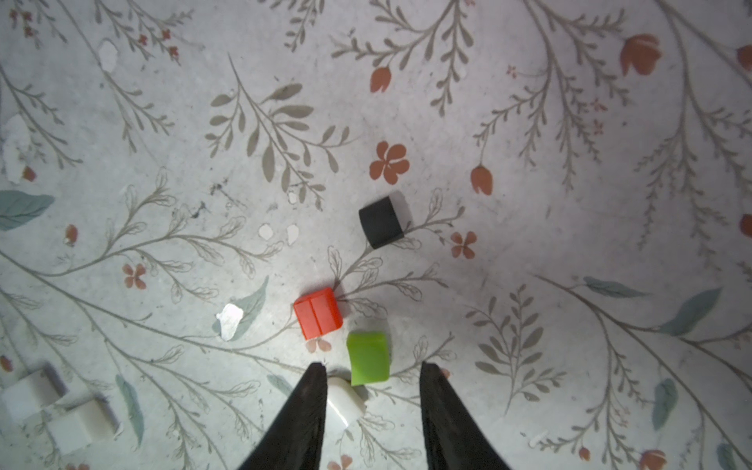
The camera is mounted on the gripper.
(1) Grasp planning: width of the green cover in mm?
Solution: 17 millimetres
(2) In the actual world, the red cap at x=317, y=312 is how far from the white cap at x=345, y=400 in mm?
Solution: 40 millimetres
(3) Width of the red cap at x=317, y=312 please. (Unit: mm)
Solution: 18 millimetres
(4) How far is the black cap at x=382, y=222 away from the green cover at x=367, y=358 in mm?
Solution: 54 millimetres
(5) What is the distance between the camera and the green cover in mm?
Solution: 111 millimetres
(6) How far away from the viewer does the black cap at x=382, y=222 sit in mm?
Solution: 106 millimetres
